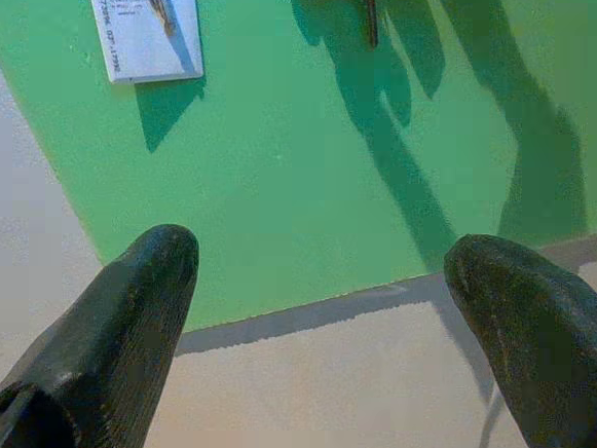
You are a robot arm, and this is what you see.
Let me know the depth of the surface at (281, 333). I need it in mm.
About 358 mm.
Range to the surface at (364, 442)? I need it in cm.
About 45.8 cm.
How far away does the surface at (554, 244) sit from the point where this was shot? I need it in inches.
About 13.4 in.
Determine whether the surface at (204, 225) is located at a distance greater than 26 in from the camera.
No.
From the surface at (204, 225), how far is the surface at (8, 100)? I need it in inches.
About 5.2 in.
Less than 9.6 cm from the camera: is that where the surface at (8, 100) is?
No.
